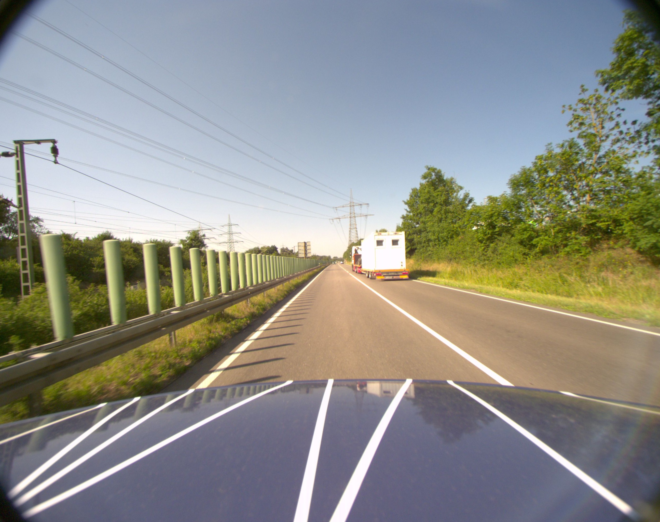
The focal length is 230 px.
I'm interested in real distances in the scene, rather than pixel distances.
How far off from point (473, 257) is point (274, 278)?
1479 cm

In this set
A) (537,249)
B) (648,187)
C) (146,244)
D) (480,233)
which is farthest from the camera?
(146,244)

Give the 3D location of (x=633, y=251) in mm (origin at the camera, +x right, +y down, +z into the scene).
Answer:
(10755, -444, 8244)

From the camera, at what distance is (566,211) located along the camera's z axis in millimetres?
10283

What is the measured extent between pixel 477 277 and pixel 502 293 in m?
5.14

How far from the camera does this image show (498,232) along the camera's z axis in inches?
593

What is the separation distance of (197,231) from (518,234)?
211 feet

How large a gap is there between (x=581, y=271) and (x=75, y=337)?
54.4 ft

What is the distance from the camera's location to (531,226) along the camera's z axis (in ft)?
41.2

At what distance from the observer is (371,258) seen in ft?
58.8

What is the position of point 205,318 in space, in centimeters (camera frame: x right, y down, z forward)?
(-277, 120, 511)

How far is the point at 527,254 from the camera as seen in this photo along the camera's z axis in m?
13.0

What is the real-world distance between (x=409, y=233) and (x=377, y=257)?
2.61 meters

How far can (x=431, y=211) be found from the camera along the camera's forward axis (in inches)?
1127

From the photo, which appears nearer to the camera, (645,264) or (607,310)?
(607,310)

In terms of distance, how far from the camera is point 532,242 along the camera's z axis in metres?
13.2

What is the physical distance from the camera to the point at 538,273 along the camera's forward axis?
1111cm

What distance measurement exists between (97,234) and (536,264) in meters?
57.2

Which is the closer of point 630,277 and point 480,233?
point 630,277

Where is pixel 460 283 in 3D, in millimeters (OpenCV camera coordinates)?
(8199, 1262, 14671)

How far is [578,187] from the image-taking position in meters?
10.1

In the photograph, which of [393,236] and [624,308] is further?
[393,236]

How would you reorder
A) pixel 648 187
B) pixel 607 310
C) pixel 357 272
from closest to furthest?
pixel 607 310
pixel 648 187
pixel 357 272
